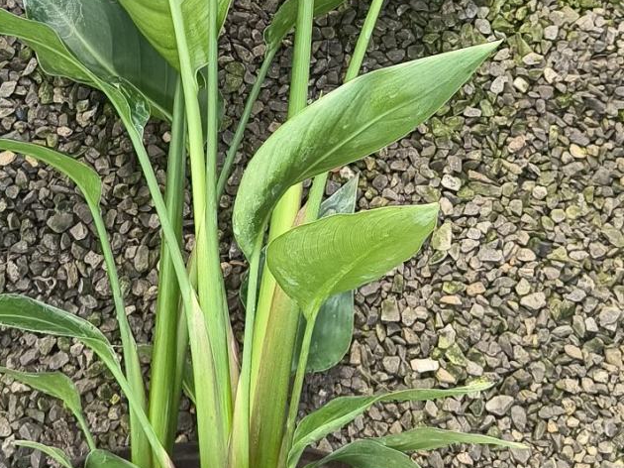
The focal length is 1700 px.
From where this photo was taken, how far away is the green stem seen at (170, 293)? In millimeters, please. 1165 mm
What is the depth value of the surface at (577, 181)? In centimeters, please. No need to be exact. 133 cm
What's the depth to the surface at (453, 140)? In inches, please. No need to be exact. 53 in
